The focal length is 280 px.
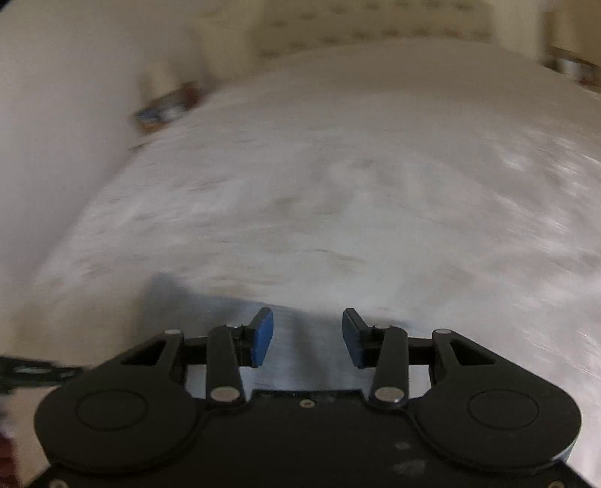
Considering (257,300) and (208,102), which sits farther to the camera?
(208,102)

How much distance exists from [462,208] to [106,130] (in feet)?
5.549

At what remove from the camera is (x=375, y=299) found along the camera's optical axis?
9.63 inches

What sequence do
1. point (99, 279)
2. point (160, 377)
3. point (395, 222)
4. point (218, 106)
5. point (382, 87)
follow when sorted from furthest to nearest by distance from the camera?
point (218, 106), point (382, 87), point (99, 279), point (395, 222), point (160, 377)

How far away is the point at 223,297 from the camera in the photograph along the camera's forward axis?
0.975 ft

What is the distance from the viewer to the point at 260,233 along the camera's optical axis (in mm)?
361

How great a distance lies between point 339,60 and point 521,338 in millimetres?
1201

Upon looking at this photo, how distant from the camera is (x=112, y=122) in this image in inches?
47.40

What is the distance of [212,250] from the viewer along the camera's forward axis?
36.2 cm

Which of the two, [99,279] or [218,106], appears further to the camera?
[218,106]

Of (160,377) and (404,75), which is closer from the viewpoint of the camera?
(160,377)

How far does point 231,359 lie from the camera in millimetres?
72

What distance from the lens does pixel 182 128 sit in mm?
877

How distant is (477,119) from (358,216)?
0.384m

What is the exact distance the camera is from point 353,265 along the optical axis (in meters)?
0.281

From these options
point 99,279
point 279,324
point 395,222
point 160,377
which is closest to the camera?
point 160,377

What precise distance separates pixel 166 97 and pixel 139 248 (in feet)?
4.655

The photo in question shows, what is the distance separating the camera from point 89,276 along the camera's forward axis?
0.402 meters

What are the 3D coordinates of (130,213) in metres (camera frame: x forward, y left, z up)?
(0.523, 0.380, 0.070)

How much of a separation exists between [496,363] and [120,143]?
5.830 ft

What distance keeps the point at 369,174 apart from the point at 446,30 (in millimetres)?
1348

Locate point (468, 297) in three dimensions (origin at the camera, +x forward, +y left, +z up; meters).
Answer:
(0.214, -0.146, -0.046)

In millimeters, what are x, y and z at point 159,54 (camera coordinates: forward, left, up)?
(1326, 953, 1259)
